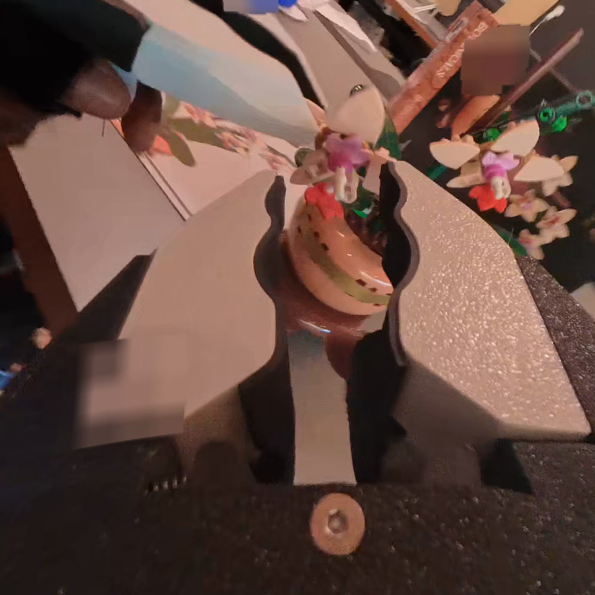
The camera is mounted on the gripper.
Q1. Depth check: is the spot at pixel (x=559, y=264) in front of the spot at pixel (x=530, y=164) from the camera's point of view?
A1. no

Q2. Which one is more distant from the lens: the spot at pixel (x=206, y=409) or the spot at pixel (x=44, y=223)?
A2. the spot at pixel (x=44, y=223)

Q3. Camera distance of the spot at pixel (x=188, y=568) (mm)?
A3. roughly 53 mm

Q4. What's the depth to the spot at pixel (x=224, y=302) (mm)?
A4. roughly 85 mm

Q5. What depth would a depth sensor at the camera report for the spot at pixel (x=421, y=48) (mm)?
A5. roughly 1890 mm

